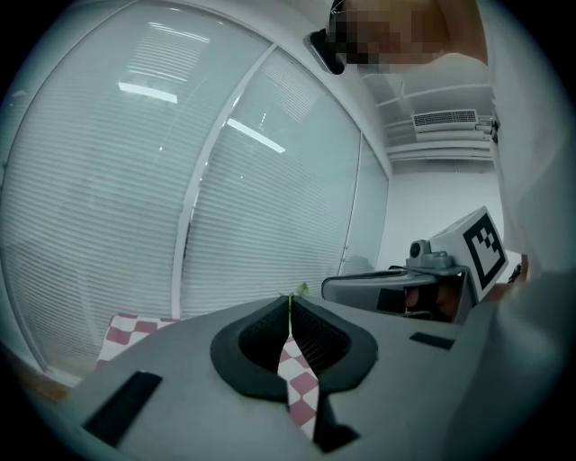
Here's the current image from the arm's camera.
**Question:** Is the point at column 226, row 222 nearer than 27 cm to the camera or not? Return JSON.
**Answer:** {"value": false}

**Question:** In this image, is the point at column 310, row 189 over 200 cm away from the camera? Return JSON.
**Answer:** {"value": false}

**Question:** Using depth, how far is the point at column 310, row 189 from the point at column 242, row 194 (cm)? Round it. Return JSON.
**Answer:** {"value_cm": 41}

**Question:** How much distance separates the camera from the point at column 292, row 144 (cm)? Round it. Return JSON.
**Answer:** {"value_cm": 68}

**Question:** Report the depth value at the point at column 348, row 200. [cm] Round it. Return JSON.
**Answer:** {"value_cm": 106}

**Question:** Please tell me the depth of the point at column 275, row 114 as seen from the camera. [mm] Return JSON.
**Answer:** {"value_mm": 591}

